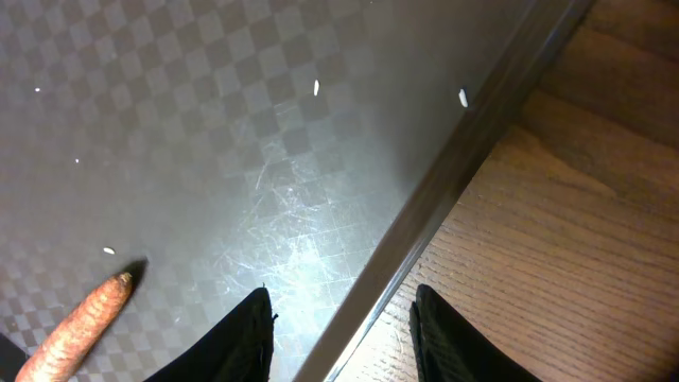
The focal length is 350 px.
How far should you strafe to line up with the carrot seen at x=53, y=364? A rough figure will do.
17 cm left
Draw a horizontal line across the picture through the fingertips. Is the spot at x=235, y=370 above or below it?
below
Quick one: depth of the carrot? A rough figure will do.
21 cm
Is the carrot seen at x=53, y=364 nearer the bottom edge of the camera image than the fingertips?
yes
